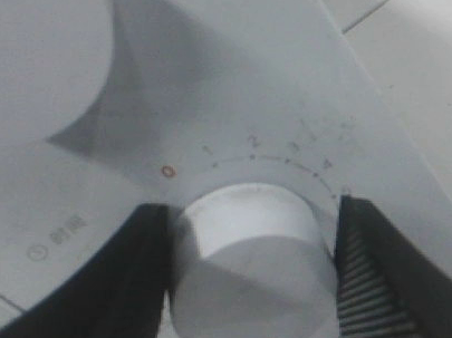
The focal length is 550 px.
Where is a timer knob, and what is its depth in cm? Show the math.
Location: (247, 282)
Opposite edges: (174, 273), (335, 273)
Size in pixels = 335 − 174 = 161 px
Physical size ≈ 3.3 cm
Distance from the camera = focal length × physical size ÷ size in pixels = 550 × 3.3 ÷ 161 = 11.3 cm
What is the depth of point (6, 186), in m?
0.119
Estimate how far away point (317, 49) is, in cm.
12.2
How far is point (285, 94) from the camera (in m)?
0.124
